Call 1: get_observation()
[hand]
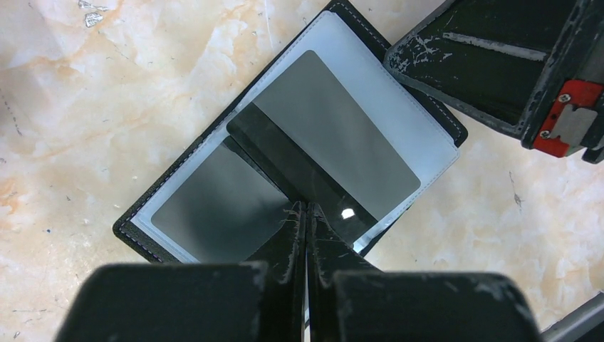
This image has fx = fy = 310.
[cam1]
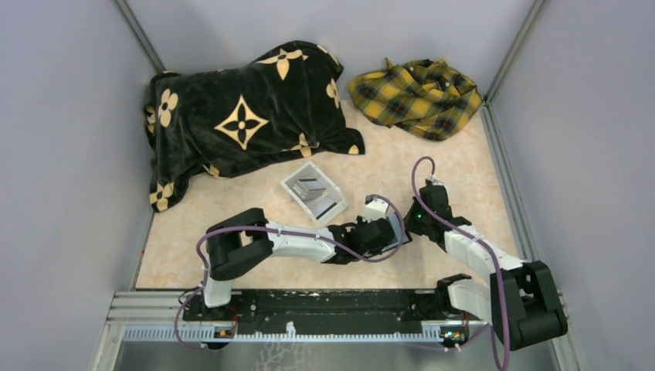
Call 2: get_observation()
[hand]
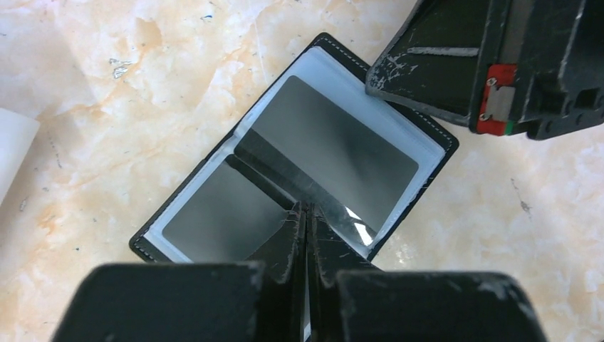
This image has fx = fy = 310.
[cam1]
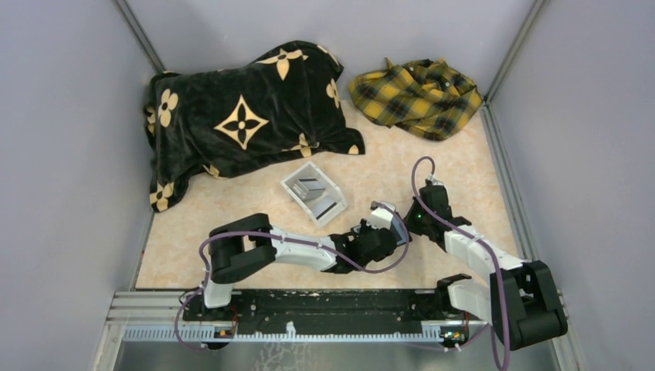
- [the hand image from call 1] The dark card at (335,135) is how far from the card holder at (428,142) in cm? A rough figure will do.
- 5 cm
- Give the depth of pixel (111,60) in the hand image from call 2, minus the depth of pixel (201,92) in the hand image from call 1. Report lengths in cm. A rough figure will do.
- 2 cm
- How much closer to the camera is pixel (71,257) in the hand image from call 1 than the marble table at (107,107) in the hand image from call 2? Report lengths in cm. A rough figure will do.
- 3 cm
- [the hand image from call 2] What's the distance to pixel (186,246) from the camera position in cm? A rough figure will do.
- 15 cm
